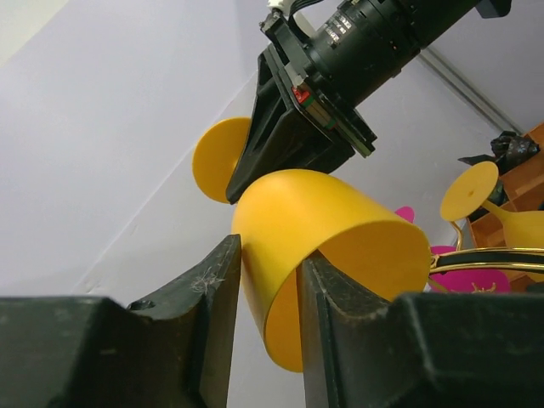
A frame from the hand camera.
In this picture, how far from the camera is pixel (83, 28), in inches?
24.7
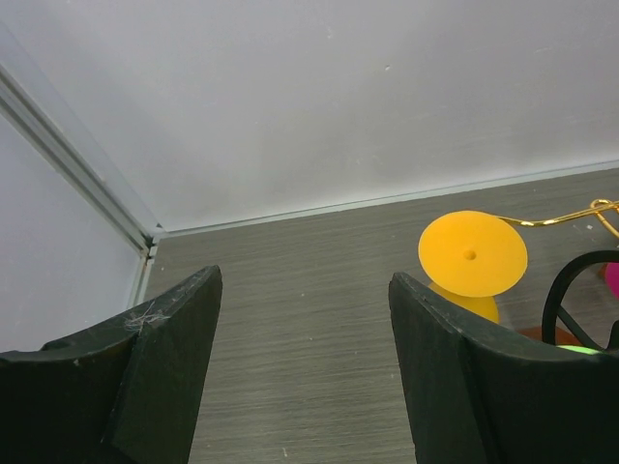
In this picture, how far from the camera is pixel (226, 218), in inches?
27.8
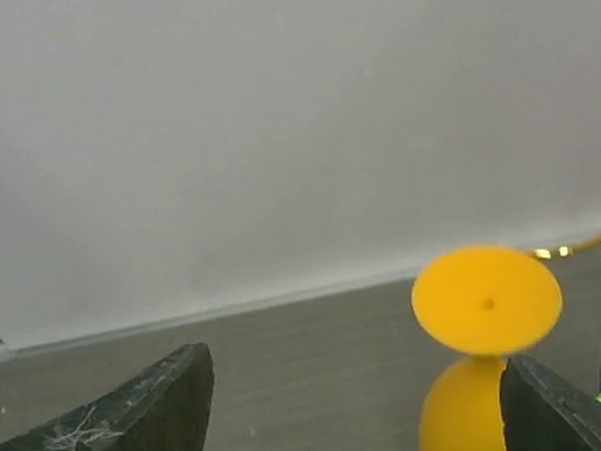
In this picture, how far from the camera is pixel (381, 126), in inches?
24.8
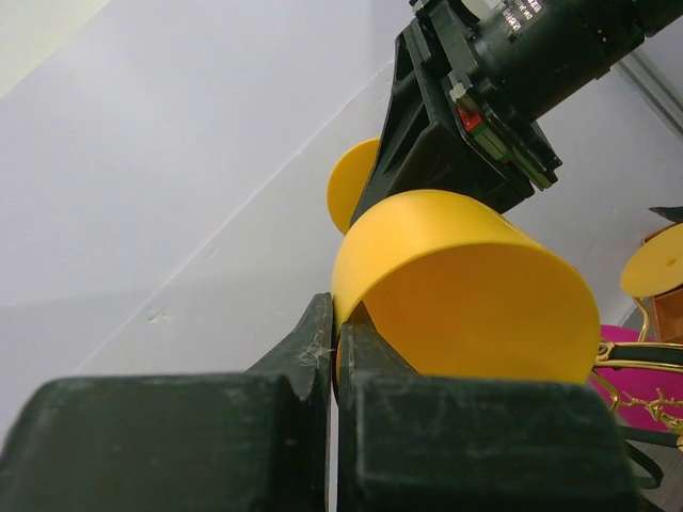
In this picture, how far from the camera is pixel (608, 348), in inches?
10.4
